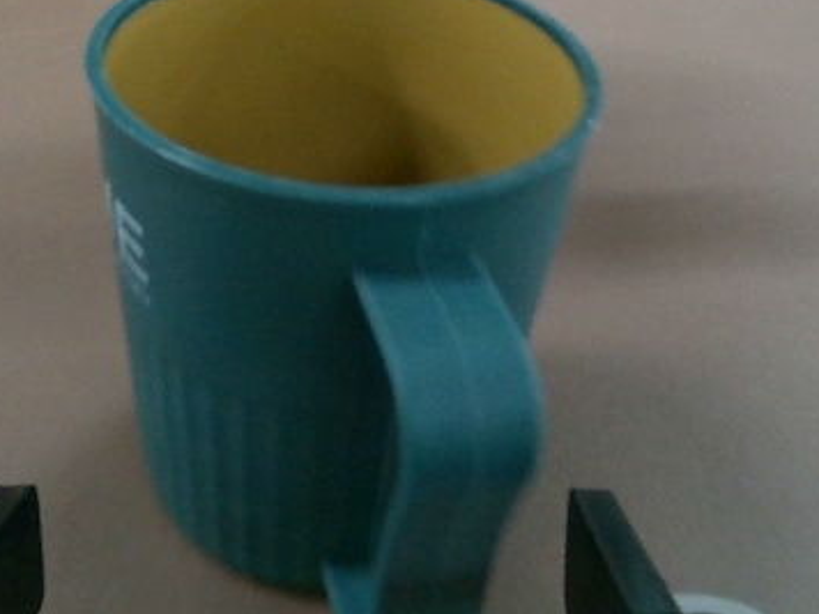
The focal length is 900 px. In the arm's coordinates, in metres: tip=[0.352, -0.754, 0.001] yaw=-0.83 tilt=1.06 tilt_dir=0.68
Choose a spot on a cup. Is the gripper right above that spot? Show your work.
Cup: at (309, 240)
Going straight down, the gripper lands at: (303, 540)
Gap right in the picture ≈ -0.002 m
Gap up in the picture ≈ -0.005 m, after correcting for the viewing angle (in raw pixels, the point is above the landing spot)
Picture right, in the arm's axes = (cos(yaw), sin(yaw)) = (cos(-0.83), sin(-0.83)) = (0.675, -0.738)
Picture up, in the arm's axes = (-sin(yaw), cos(yaw)) = (0.738, 0.675)
Move = gap right × picture right + gap up × picture up = -0.002 × (0.675, -0.738) + (-0.005) × (0.738, 0.675) = (-0.005, -0.002) m
Target = tip + move = (0.352, -0.754) + (-0.005, -0.002) = (0.347, -0.756) m
Length of the move = √((-0.005)² + (-0.002)²) = 0.005 m
Lined up (within 0.02 m)? 0.005 < 0.02, so yes
